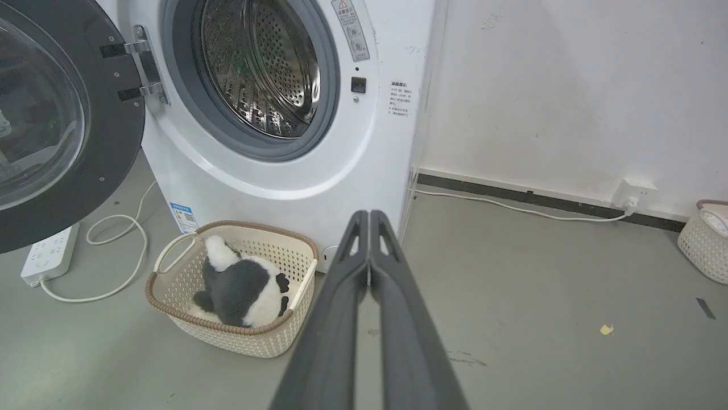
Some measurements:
Let me know the depth of the power strip at pixel 50,255. Answer in a sentence.
The picture puts the power strip at pixel 50,255 at a depth of 71.4 centimeters.
How far away from the viewer does the surface at 295,195 sit? Answer in a sentence.
The picture puts the surface at 295,195 at a depth of 57.3 centimeters.
Which is nearest the camera out of the surface at 458,193 and the surface at 487,302? Answer in a sentence.
Of the surface at 458,193 and the surface at 487,302, the one in front from the camera's view is the surface at 487,302.
How far does the camera sit from the surface at 628,157? Answer in a sentence.
The camera's distance to the surface at 628,157 comes out to 82.4 centimeters.
Which one is more in the foreground, the surface at 61,148 or the surface at 468,347? Answer in a sentence.
Of the surface at 468,347 and the surface at 61,148, the one nearer the lens is the surface at 61,148.
Determine the distance from the surface at 295,195 to the power strip at pixel 50,255. Answer in a sentence.
From the surface at 295,195 to the power strip at pixel 50,255 it is 73.9 centimeters.
Please report the distance between the lens and the surface at 272,66. Answer in a sentence.
From the lens, the surface at 272,66 is about 79.9 centimeters away.
